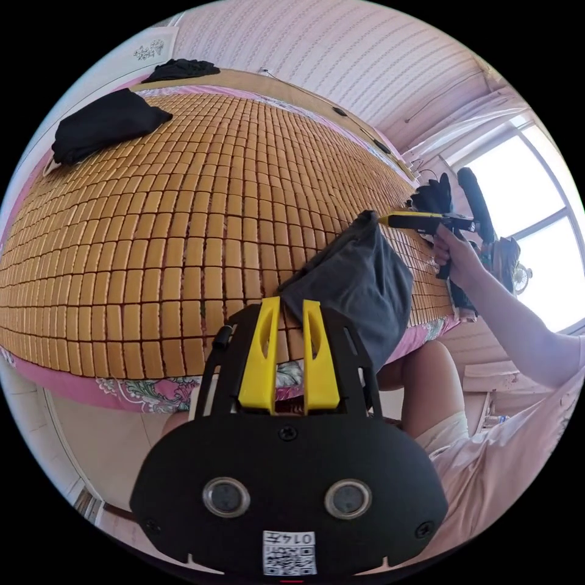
How far from the camera would you say the spot at (x=249, y=236) is?
28.0 centimeters.
Calculate the distance from the spot at (x=313, y=411) to the spot at (x=260, y=226).
30.2 centimeters.
Give the depth of the spot at (x=422, y=402) relative to the camera.
39.0 centimeters.
Checking: how far is the spot at (x=258, y=164) from my camera right now?
33.6 centimeters.
